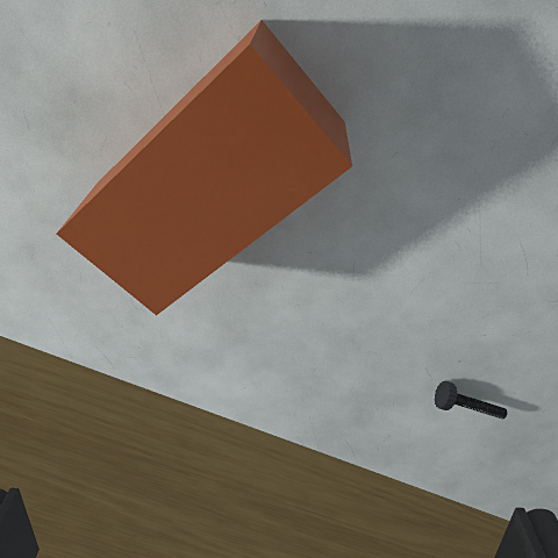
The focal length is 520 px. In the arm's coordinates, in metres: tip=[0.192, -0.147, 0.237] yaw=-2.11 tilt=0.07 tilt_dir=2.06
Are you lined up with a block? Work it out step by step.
Block: pixel (212, 174)
Going straight down, the gripper lands at: (290, 177)
Gap right in the picture ≈ -0.033 m
Gap up in the picture ≈ 0.024 m
Picture right, in the arm's axes = (cos(yaw), sin(yaw)) = (cos(-2.11), sin(-2.11)) = (-0.513, -0.858)
Picture up, in the arm's axes = (-sin(yaw), cos(yaw)) = (0.858, -0.513)
Move = gap right × picture right + gap up × picture up = -0.033 × (-0.513, -0.858) + 0.024 × (0.858, -0.513) = (0.038, 0.016) m
Target = tip + move = (0.192, -0.147) + (0.038, 0.016) = (0.230, -0.131) m
Distance to move = √(0.038² + 0.016²) = 0.041 m
Lined up (within 0.02 m)? 0.041 ≥ 0.02, so no
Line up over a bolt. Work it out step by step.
Bolt: pixel (450, 398)
Going straight down, the gripper lands at: (290, 177)
Gap right in the picture ≈ 0.112 m
Gap up in the picture ≈ -0.143 m
Picture right, in the arm's axes = (cos(yaw), sin(yaw)) = (cos(-2.11), sin(-2.11)) = (-0.513, -0.858)
Picture up, in the arm's axes = (-sin(yaw), cos(yaw)) = (0.858, -0.513)
Move = gap right × picture right + gap up × picture up = 0.112 × (-0.513, -0.858) + (-0.143) × (0.858, -0.513) = (-0.180, -0.023) m
Target = tip + move = (0.192, -0.147) + (-0.180, -0.023) = (0.012, -0.170) m
Distance to move = √((-0.180)² + (-0.023)²) = 0.181 m
Lined up to begin with (within 0.02 m)? 0.181 ≥ 0.02, so no
